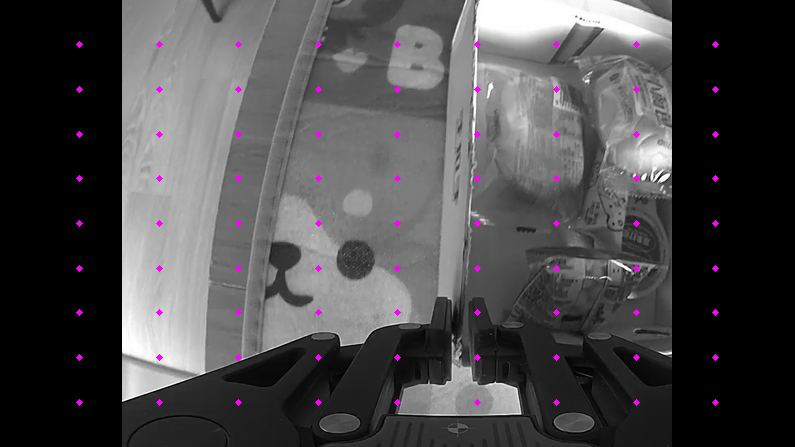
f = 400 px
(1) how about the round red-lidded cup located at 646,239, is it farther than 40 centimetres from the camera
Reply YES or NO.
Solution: NO
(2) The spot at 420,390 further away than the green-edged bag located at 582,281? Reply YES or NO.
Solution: YES
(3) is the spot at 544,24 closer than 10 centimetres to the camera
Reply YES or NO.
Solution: NO
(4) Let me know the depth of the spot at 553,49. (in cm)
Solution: 20.5
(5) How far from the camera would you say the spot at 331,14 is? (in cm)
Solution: 23.9
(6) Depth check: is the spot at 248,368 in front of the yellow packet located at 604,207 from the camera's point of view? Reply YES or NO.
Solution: YES
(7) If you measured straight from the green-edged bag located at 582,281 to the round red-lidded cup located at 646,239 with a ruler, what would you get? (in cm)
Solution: 6.9
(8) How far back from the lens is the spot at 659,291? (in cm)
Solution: 20.2
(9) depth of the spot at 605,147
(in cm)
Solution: 18.4
